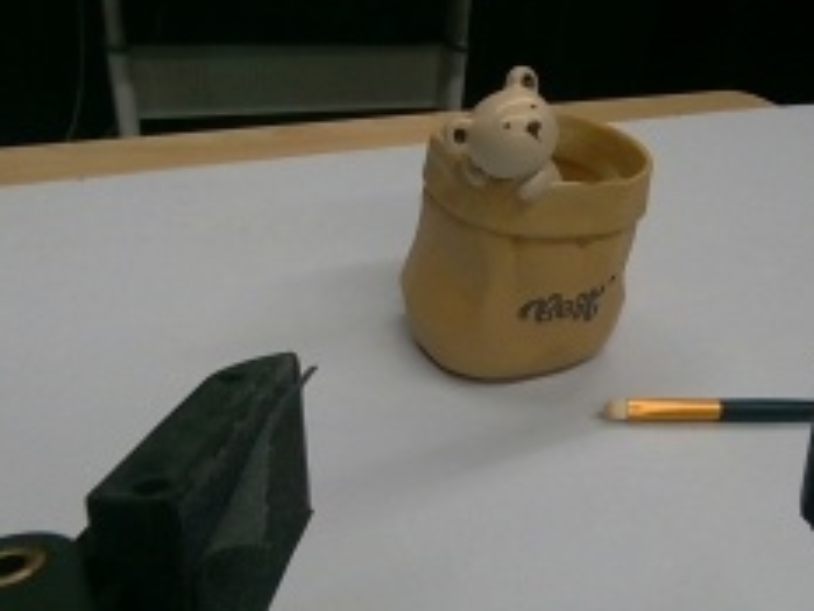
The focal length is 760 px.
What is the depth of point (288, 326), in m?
0.289
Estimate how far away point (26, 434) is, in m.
0.227
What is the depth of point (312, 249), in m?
0.339
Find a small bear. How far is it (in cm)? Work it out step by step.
Position in the image: (504, 137)
Endpoints: (483, 103), (550, 184)
Size in the image = √((550 − 483)² + (184 − 103)²) = 105 px
Actual size ≈ 3.2 cm
Depth = focal length × actual size / size in the image = 760 × 3.2 / 105 = 23.2 cm
